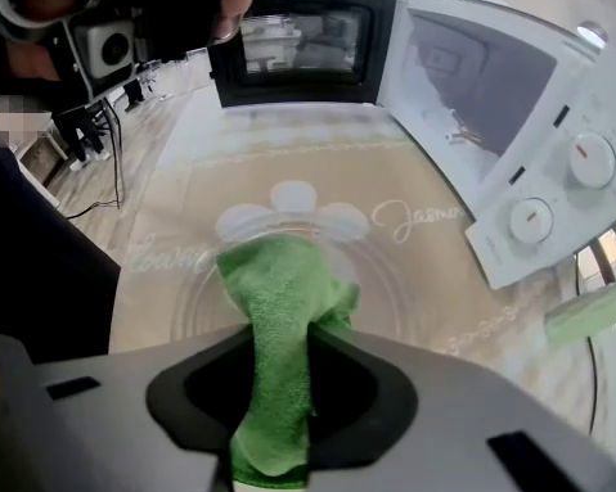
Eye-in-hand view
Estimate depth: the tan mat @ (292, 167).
26.7 cm

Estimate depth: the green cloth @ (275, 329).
9.3 cm

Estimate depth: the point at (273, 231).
21.3 cm

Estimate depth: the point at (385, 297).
18.6 cm

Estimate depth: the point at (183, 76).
253.2 cm

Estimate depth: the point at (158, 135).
160.0 cm

